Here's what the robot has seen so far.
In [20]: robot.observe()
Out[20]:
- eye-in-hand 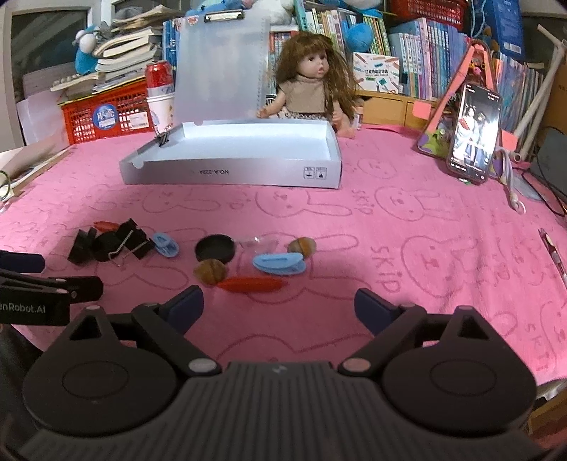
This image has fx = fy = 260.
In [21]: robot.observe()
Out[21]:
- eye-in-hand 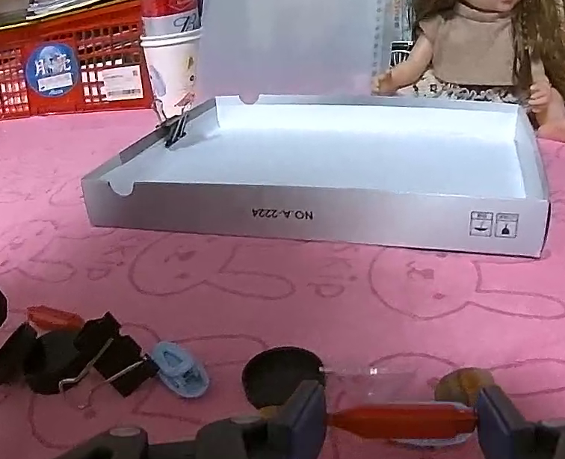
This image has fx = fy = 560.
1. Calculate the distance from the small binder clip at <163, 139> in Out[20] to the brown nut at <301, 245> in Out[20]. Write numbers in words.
Fourteen inches
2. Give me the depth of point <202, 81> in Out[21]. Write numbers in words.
Twenty-four inches
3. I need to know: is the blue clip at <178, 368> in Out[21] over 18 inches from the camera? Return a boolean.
False
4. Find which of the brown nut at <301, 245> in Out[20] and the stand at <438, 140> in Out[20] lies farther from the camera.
The stand
